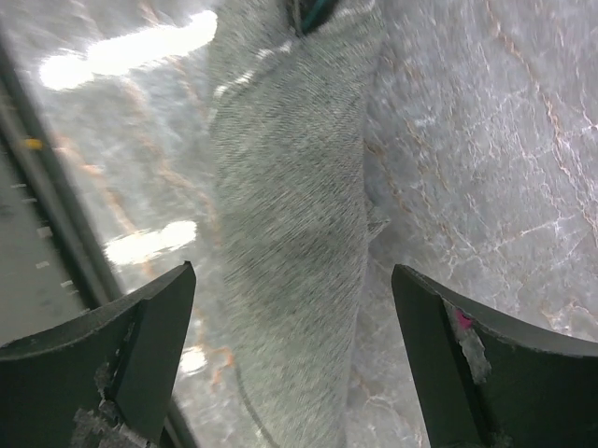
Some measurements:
The surface at 127,137 and the surface at 400,231: distance in inches? 5.9
From this vantage point, how far off is the surface at 29,314 in inches? 7.7
From the camera, how far is the surface at 361,311 in inches? 8.5
Please determine whether the surface at 400,309 is closer to the camera than the surface at 499,342. (Y/N) N.
